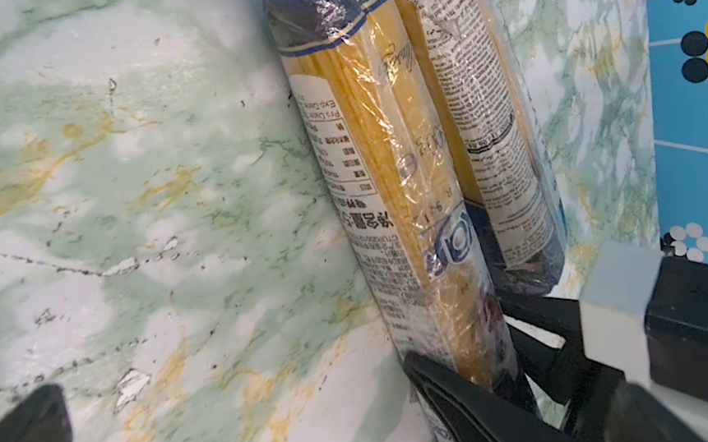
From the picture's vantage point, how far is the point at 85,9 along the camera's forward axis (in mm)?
153

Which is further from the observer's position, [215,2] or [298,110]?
[298,110]

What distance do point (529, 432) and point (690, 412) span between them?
60mm

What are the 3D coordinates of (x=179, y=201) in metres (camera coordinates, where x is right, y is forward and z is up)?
(-0.059, 0.187, 0.007)

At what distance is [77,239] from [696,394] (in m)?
0.211

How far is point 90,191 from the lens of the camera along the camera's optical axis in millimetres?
164

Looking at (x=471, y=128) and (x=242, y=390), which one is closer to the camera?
(x=242, y=390)

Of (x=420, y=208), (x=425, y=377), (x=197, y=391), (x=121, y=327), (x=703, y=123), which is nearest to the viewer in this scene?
(x=121, y=327)

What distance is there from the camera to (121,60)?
16.3 centimetres

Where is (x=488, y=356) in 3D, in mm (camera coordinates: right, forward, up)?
(62, 278, -56)

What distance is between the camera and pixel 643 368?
20.9 centimetres

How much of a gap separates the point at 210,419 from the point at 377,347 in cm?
9.5

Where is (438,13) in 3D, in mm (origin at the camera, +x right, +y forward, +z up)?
(39, 240, 88)

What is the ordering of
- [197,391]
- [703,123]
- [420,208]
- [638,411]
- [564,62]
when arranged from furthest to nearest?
[703,123] > [564,62] > [420,208] > [197,391] > [638,411]

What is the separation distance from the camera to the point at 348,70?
18.6 cm

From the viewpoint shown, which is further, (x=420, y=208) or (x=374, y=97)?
(x=420, y=208)

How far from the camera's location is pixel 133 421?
0.188m

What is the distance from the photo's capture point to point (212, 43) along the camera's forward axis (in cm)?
18.7

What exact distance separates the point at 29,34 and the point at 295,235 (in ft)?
0.400

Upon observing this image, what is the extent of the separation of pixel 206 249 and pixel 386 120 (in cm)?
7.7

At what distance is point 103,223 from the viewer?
0.168 metres

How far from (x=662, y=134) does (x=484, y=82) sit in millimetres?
530

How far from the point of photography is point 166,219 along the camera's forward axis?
0.185 m
